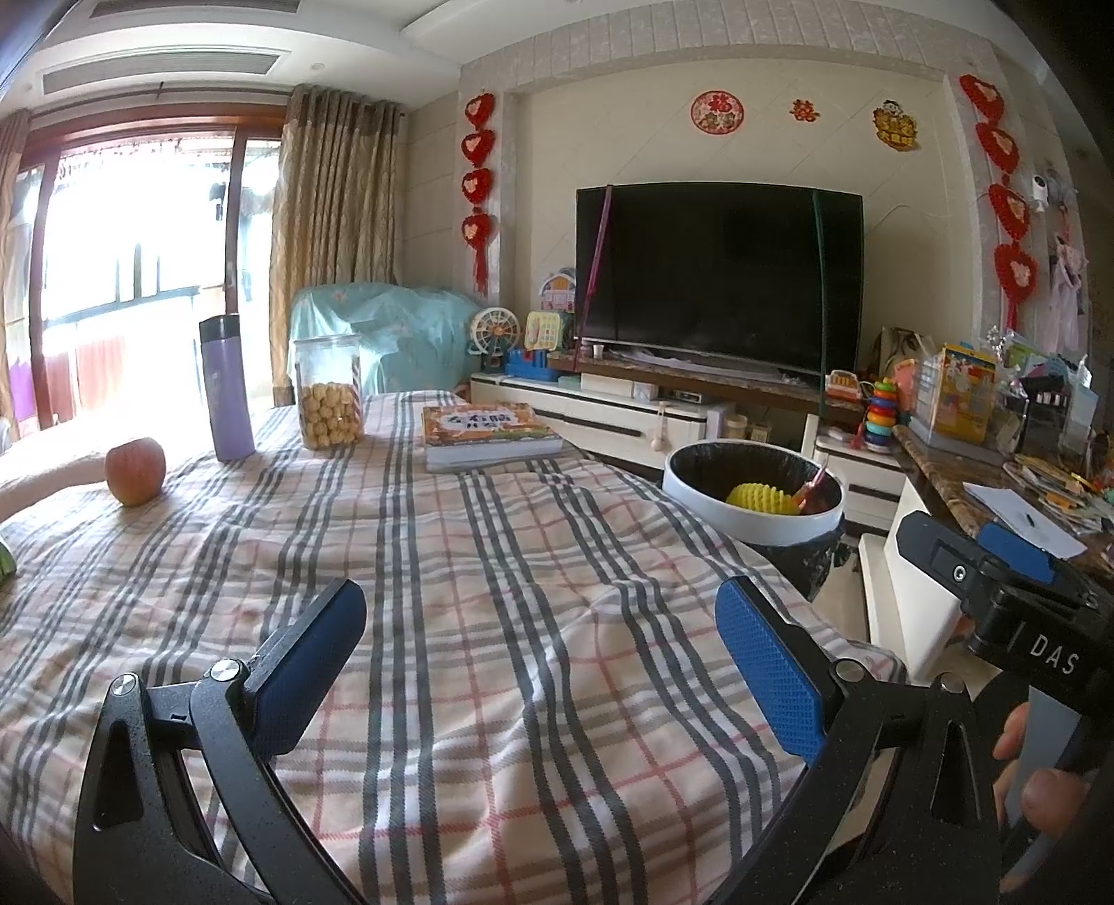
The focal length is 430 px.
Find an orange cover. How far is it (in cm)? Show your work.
Position in the image: (446, 425)
Edge pixels: (423, 427), (539, 421)
Size in pixels = sqrt((539 - 423)**2 + (427 - 421)**2) = 116 px
True size ~ 15.2 cm
Depth = focal length * true size / size in pixels = 430 * 15.2 / 116 = 56.3 cm
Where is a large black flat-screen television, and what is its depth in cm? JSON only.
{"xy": [714, 268], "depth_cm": 140.5}
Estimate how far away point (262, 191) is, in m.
2.128
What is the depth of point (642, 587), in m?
0.266
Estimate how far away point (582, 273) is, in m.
1.729
